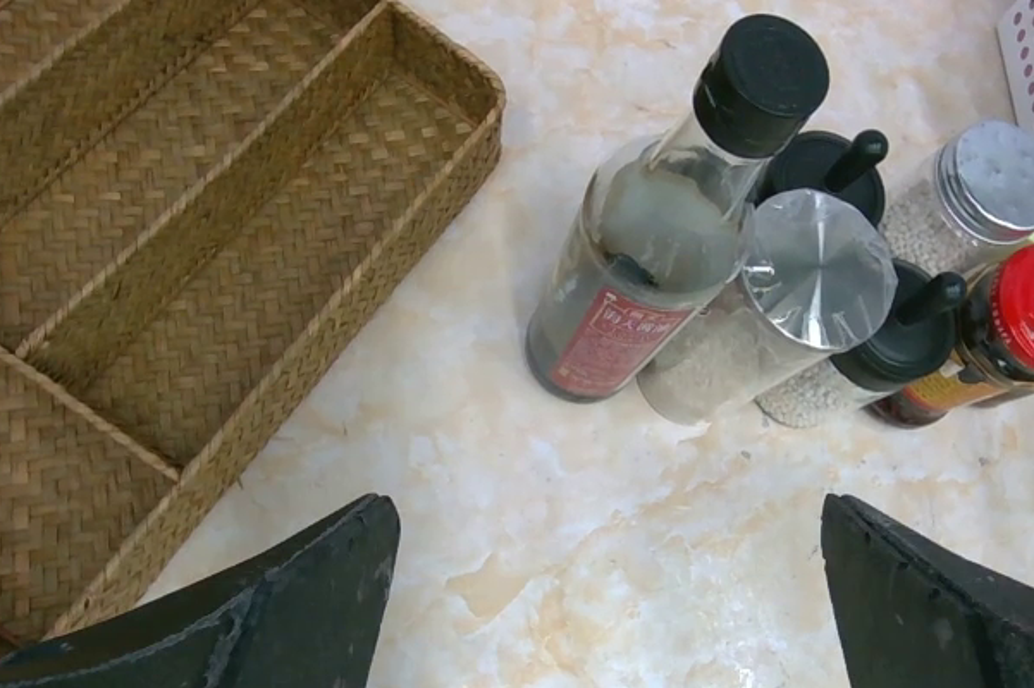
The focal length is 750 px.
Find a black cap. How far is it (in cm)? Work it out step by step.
Location: (763, 85)
Edges: (712, 55), (806, 117)
Size in pixels = sqrt((806 - 712)^2 + (117 - 55)^2) = 113 px
True size: about 2.9 cm
Distance = focal length * true size / size in pixels = 750 * 2.9 / 113 = 19.2 cm
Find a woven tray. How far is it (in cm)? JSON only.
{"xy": [145, 241], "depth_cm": 32.7}
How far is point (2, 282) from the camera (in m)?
0.362
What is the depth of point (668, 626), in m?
0.406
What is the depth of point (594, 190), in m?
0.266
